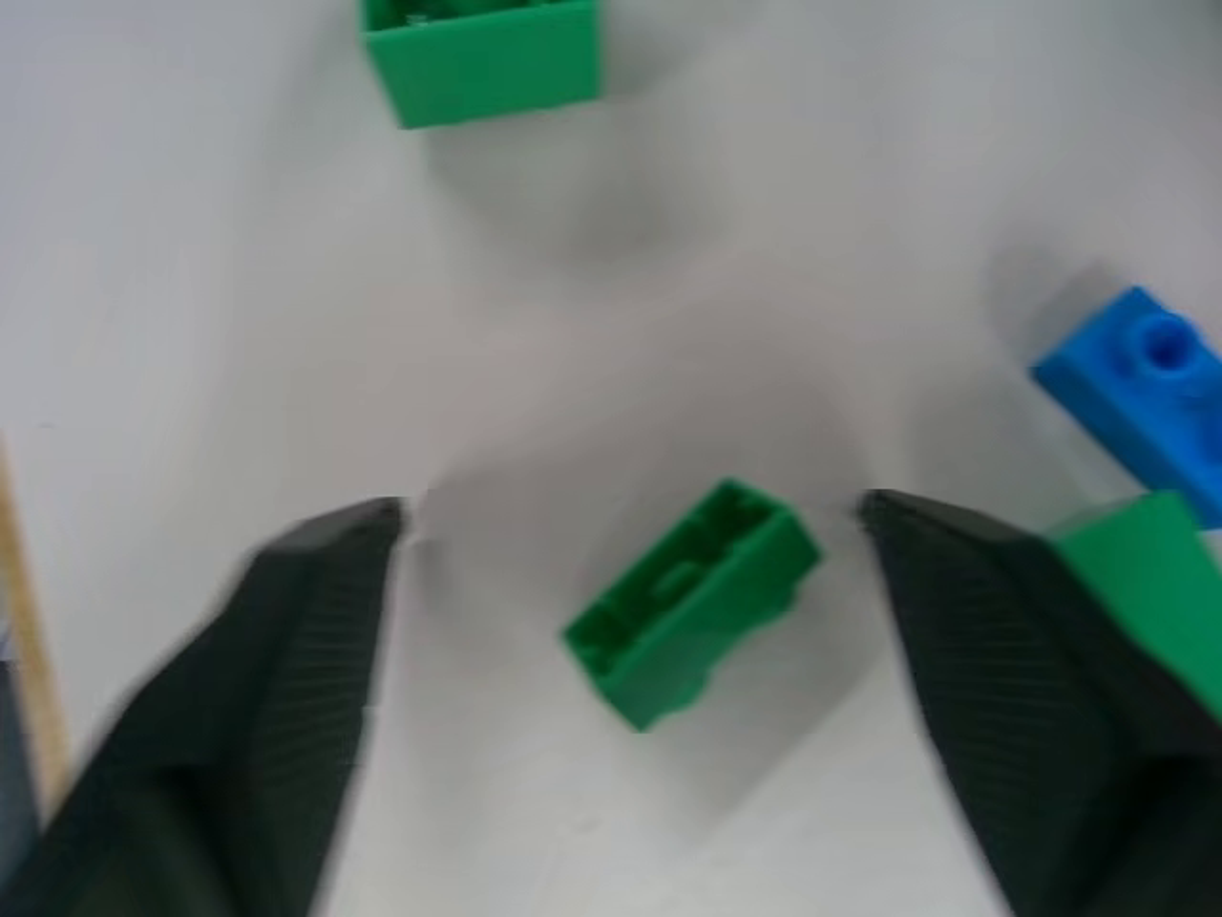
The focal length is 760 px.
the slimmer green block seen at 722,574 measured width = 1.5 cm.
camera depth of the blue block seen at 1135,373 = 9.8 cm.
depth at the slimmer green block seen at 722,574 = 8.7 cm.
